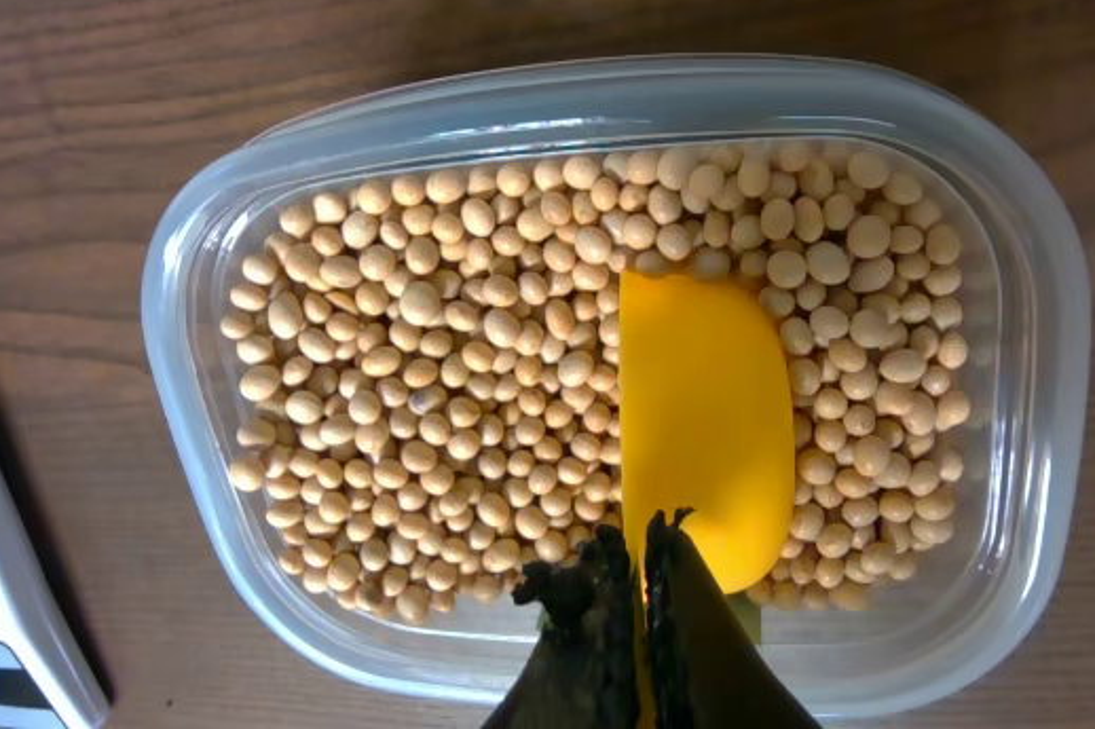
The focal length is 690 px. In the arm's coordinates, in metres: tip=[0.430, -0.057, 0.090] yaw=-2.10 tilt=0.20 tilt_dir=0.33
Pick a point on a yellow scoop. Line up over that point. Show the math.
Yellow scoop: at (707, 430)
Where the gripper would land: (640, 511)
Offset right in the image ≈ 0.010 m
Offset up in the image ≈ 0.013 m
Image right, in the arm's axes = (cos(yaw), sin(yaw)) = (cos(-2.10), sin(-2.10)) = (-0.505, -0.863)
Image up, in the arm's axes = (-sin(yaw), cos(yaw)) = (0.863, -0.505)
Move = offset right · image right + offset up · image up = 0.010 · (-0.505, -0.863) + 0.013 · (0.863, -0.505) = (0.006, -0.015) m
Goal = tip + move = (0.430, -0.057) + (0.006, -0.015) = (0.436, -0.072) m
Length of the move = √(0.006² + (-0.015)²) = 0.016 m
Lined up before the move (within 0.02 m)? 0.016 < 0.02, so yes
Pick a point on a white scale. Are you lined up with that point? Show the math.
White scale: at (22, 679)
Where the gripper would land: (640, 511)
Offset right in the image ≈ -0.242 m
Offset up in the image ≈ -0.135 m
Image right, in the arm's axes = (cos(yaw), sin(yaw)) = (cos(-2.10), sin(-2.10)) = (-0.505, -0.863)
Image up, in the arm's axes = (-sin(yaw), cos(yaw)) = (0.863, -0.505)
Move = offset right · image right + offset up · image up = -0.242 · (-0.505, -0.863) + (-0.135) · (0.863, -0.505) = (0.006, 0.277) m
Goal = tip + move = (0.430, -0.057) + (0.006, 0.277) = (0.436, 0.220) m
Length of the move = √(0.006² + 0.277²) = 0.277 m
Lined up (within 0.02 m)? 0.277 ≥ 0.02, so no
